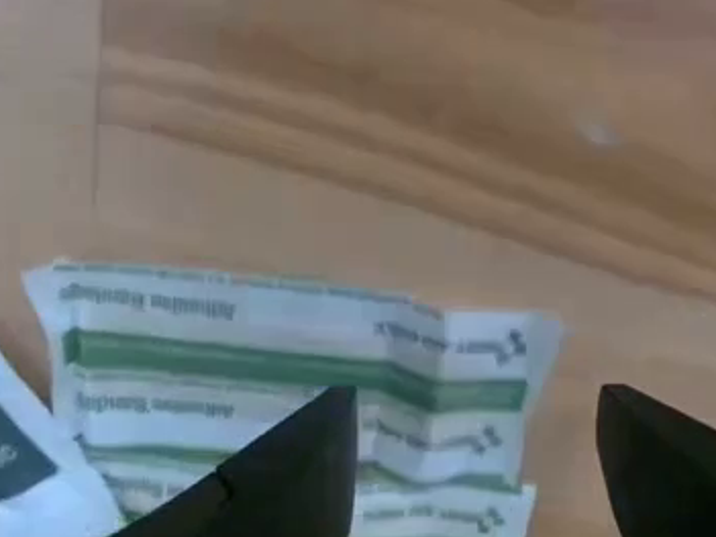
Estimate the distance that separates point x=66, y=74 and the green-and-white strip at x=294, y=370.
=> Looks like 6.0 centimetres.
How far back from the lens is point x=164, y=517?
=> That's 6.5 centimetres.
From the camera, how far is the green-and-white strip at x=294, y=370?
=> Looks like 12.2 centimetres.
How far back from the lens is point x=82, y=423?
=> The depth is 12.9 centimetres.
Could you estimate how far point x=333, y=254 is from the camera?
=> The camera is 11.4 centimetres from point x=333, y=254.
